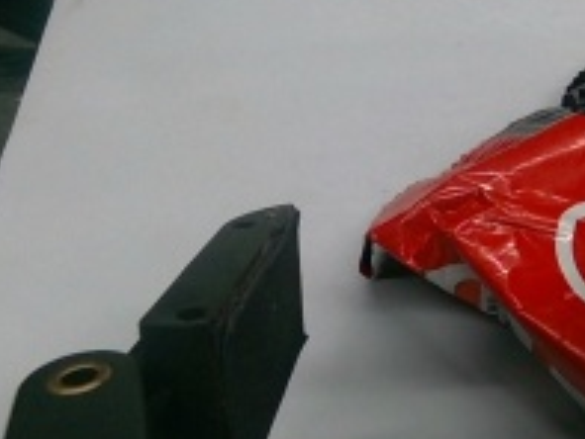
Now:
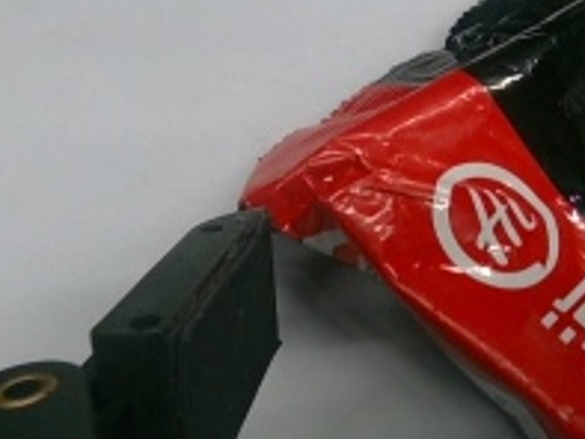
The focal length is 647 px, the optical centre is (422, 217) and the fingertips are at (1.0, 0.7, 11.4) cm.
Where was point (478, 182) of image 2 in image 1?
out of view
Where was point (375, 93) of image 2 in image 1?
[495, 144]
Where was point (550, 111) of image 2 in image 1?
out of view
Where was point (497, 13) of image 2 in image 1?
out of view
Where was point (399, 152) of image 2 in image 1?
[521, 188]
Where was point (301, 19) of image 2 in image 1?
[422, 85]
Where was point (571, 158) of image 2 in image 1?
out of view
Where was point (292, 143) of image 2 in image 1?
[414, 189]
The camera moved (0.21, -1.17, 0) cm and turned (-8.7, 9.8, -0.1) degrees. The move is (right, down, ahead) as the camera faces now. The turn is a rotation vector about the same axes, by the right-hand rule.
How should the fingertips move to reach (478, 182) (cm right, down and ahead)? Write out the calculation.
Same point in image 1: out of view, so can't triangulate
Depth by eye ~ 12.3 cm
Right of the camera = (x - centre x) * depth / focal length = (478 - 422) * 12.3 / 647 = 1.1 cm
Down from the camera = (y - centre y) * depth / focal length = (182 - 217) * 12.3 / 647 = -0.7 cm
Offset = (right, down, depth) - fingertips = (1.1, -0.7, 12.3) - (1.0, 0.7, 11.4) = (0.1, -1.4, 0.9) cm
Between the fingers? maybe
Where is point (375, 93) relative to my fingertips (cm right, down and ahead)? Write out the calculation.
Same point in image 1: (495, 144)
Lens distortion: small
Without the rotation = (495, 144) rotated by (8.7, -9.8, 0.1) degrees = (384, 42)
Shift in y = 42 - 93 = -51 px
Pixels from centre = 42 - 217 = -175 px
Depth = (focal length * move down - pixels from centre * move ahead) / shift = (647 * (-1.17) - (-175) * 0) / (-51) = (-756.99 - 0) / (-51) = -756.99 / (-51) = 14.8 cm
Right of the camera = (x - centre x) * depth / focal length = (375 - 422) * 14.8 / 647 = -1.1 cm
Down from the camera = (y - centre y) * depth / focal length = (93 - 217) * 14.8 / 647 = -2.8 cm
Offset = (right, down, depth) - fingertips = (-1.1, -2.8, 14.8) - (1.0, 0.7, 11.4) = (-2.1, -3.5, 3.4) cm
Between the fingers? no
